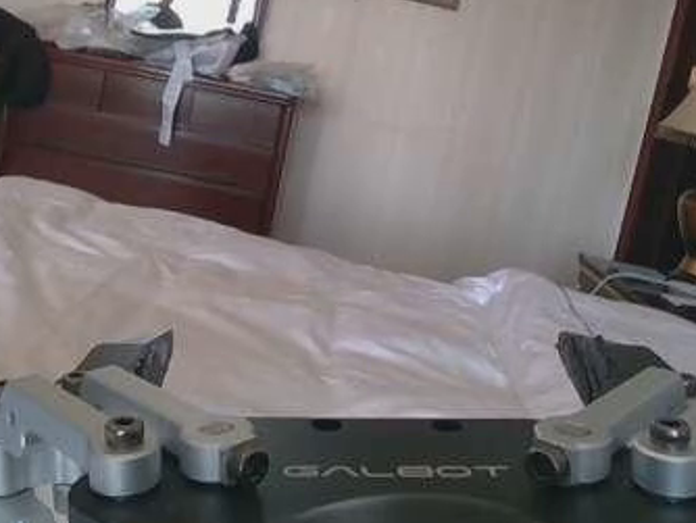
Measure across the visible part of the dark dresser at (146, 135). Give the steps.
Physical size: about 105.7 cm
Edges: (28, 108), (282, 166)
Apparent size = sqrt((282 - 28)^2 + (166 - 108)^2) = 261 px
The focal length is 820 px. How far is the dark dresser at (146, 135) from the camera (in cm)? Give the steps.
Depth = focal length * physical size / apparent size = 820 * 105.7 / 261 = 332.1 cm
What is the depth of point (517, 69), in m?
3.738
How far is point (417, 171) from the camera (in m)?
3.797
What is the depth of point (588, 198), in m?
3.795
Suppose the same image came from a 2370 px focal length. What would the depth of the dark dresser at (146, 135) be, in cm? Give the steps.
Depth = focal length * physical size / apparent size = 2370 * 105.7 / 261 = 959.8 cm
